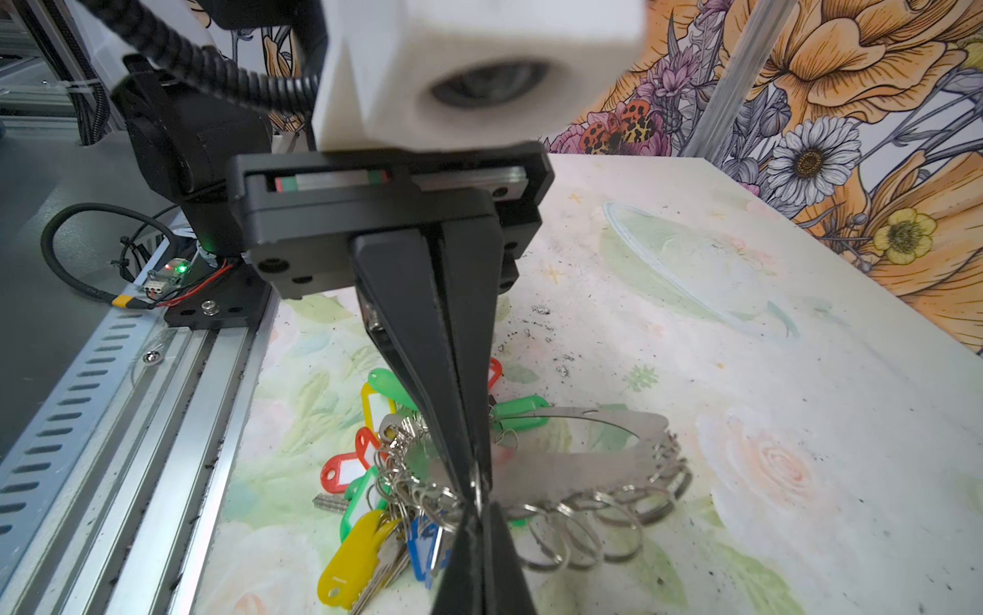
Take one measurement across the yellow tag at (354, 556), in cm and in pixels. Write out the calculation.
Actual span ≈ 2.0 cm
Edge pixels: (339, 547), (374, 570)
Span in pixels = √((374 - 339)² + (570 - 547)²) = 42 px
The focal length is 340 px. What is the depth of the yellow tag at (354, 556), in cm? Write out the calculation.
Distance = focal length × actual span / span in pixels = 340 × 2.0 / 42 = 16.2 cm
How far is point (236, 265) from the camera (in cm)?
32.1
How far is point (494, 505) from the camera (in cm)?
8.5
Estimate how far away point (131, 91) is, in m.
0.23
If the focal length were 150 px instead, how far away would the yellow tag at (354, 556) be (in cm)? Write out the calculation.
Distance = focal length × actual span / span in pixels = 150 × 2.0 / 42 = 7.1 cm
